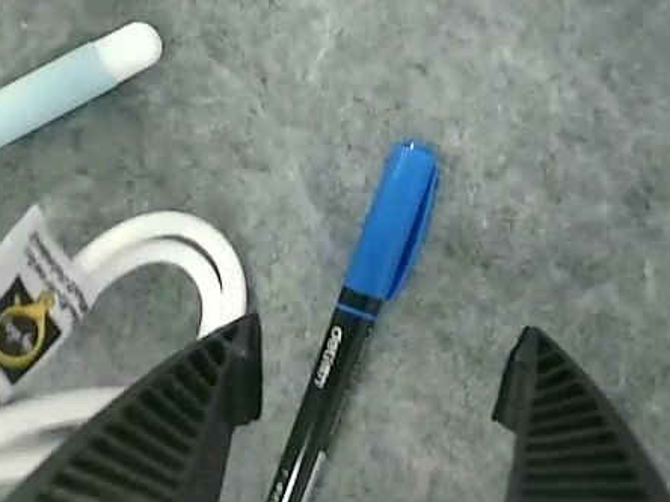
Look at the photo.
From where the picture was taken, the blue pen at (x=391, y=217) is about 17 centimetres away.
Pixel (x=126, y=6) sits 18 centimetres from the camera.
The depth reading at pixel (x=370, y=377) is 18 centimetres.
